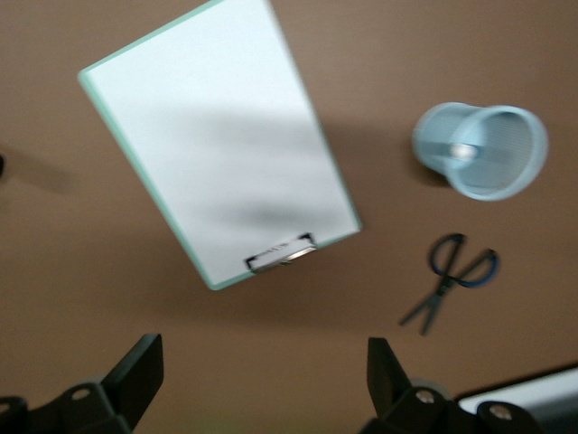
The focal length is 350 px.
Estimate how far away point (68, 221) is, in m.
0.450
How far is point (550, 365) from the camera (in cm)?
54.4
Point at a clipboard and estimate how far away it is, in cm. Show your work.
Position in the image: (217, 135)
Edges: (140, 177), (310, 105)
Span in pixels = sqrt((310 - 140)^2 + (177 - 105)^2) = 185 px
True span: about 22.6 cm
Depth = focal length * true span / span in pixels = 350 * 22.6 / 185 = 42.8 cm
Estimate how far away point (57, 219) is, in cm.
44.9
